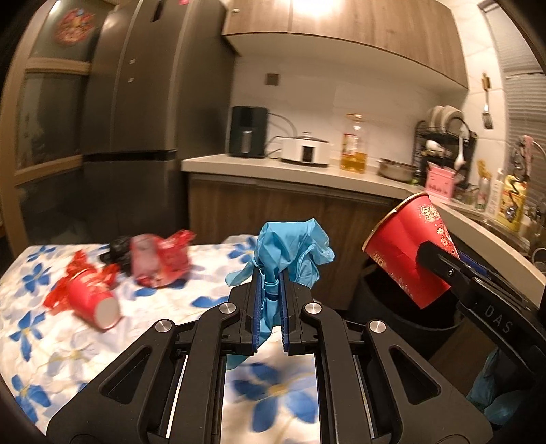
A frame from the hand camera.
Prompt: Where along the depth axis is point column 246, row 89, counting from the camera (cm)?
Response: 121.6 cm

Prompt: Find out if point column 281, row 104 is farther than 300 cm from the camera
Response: Nope

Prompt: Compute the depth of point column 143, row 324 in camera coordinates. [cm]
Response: 22.8 cm

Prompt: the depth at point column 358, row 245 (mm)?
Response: 874 mm

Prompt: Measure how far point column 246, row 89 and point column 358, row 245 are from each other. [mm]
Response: 1192 mm

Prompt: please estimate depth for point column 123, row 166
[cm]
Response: 76.3 cm

